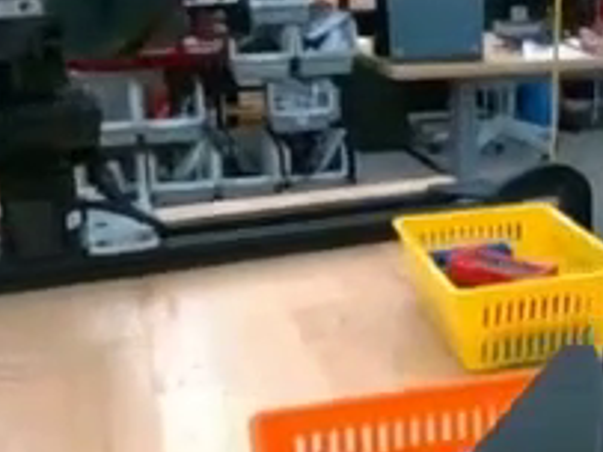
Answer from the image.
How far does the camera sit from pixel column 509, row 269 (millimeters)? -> 579 millimeters
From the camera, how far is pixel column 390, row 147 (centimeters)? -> 362.5 centimeters
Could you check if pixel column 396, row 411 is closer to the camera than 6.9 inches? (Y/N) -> N
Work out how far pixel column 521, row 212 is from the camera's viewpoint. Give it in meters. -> 0.659 meters
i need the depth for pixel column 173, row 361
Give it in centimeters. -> 59.3 centimeters
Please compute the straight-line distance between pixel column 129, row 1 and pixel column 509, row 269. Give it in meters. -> 0.268 meters
